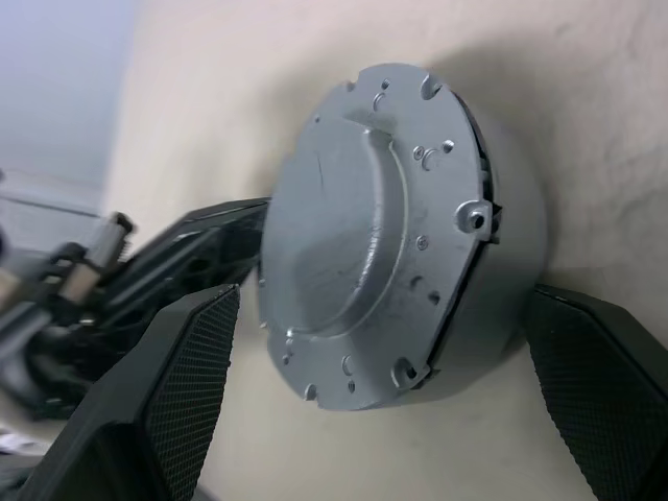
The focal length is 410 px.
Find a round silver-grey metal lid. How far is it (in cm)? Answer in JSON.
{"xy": [379, 218], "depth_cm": 8.7}
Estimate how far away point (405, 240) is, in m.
0.087
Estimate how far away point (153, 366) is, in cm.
6.3
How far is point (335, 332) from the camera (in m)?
0.098
